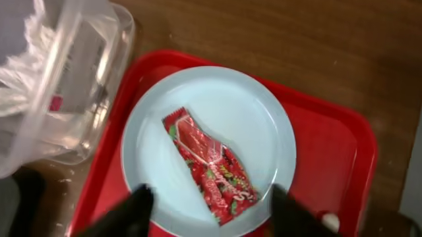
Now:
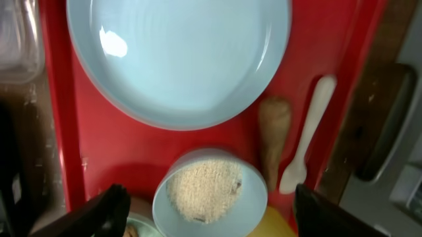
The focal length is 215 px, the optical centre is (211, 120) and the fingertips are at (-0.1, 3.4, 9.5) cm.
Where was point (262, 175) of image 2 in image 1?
out of view
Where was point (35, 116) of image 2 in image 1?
[63, 193]
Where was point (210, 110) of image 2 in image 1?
[217, 225]
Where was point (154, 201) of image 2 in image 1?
out of view
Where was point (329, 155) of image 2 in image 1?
out of view
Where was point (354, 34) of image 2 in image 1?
[354, 180]
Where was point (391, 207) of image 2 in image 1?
out of view
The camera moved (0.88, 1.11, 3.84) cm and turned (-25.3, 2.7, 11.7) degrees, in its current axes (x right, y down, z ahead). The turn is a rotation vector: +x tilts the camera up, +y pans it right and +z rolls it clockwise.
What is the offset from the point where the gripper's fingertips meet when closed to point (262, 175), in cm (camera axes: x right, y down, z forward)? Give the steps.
Same point in image 1: out of view, so can't triangulate
Depth: about 26.1 cm
Right of the camera = (x - centre x) * depth / focal length = (262 - 211) * 26.1 / 215 = 6.2 cm
Down from the camera = (y - centre y) * depth / focal length = (175 - 120) * 26.1 / 215 = 6.7 cm
Offset = (right, down, depth) - fingertips = (6.2, 6.7, 26.1) - (-0.1, 3.4, 9.5) = (6.3, 3.3, 16.6) cm
Between the fingers? no
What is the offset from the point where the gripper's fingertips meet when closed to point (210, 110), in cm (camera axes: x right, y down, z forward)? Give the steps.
Same point in image 1: (217, 225)
Lens distortion: small
Without the rotation = (217, 225) rotated by (25.3, -2.7, -11.7) degrees = (217, 121)
Parallax in y = 121 - 110 = 11 px
Pixels from centre = 121 - 120 = 1 px
Depth = (focal length * move down - pixels from centre * move ahead) / parallax = (215 * 1.11 - 1 * 3.84) / 11 = (238.65 - 3.84) / 11 = 234.81 / 11 = 21.3 cm
Right of the camera = (x - centre x) * depth / focal length = (210 - 211) * 21.3 / 215 = -0.1 cm
Down from the camera = (y - centre y) * depth / focal length = (110 - 120) * 21.3 / 215 = -1.0 cm
Offset = (right, down, depth) - fingertips = (-0.1, -1.0, 21.3) - (-0.1, 3.4, 9.5) = (0.0, -4.4, 11.8) cm
Between the fingers? no
